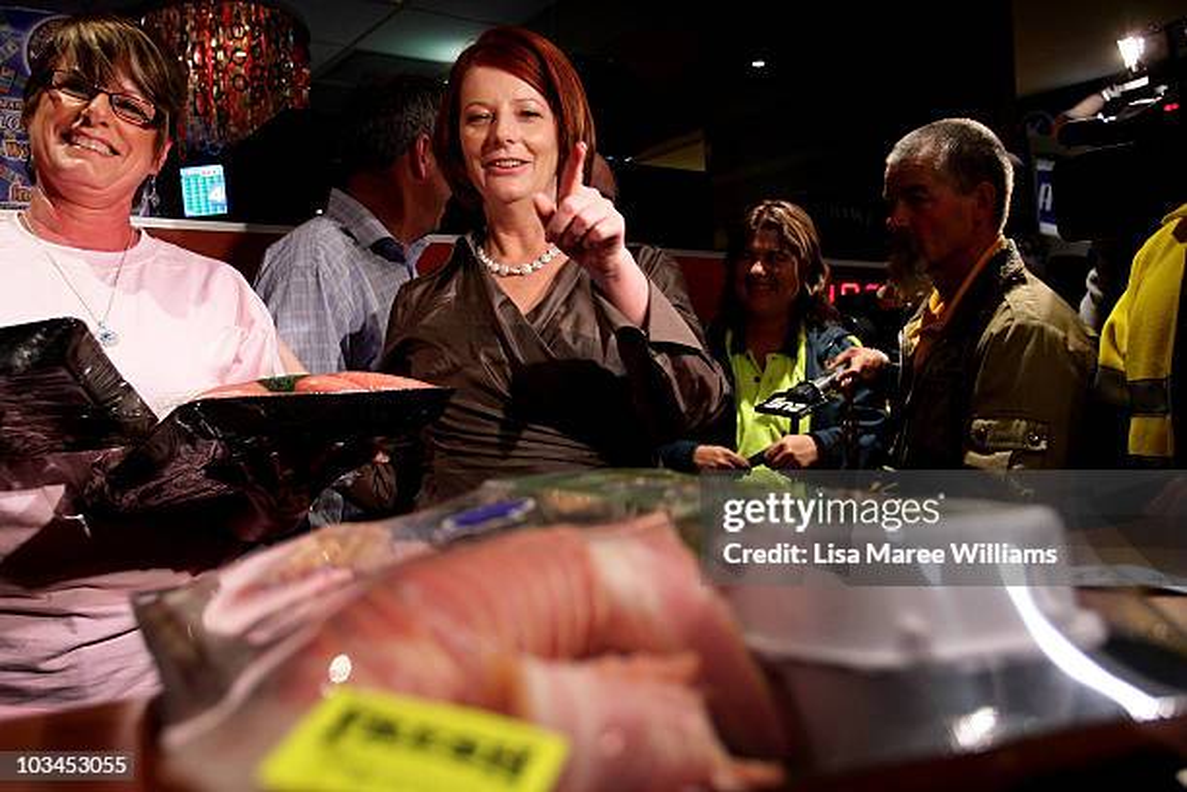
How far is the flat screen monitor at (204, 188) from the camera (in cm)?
302.0
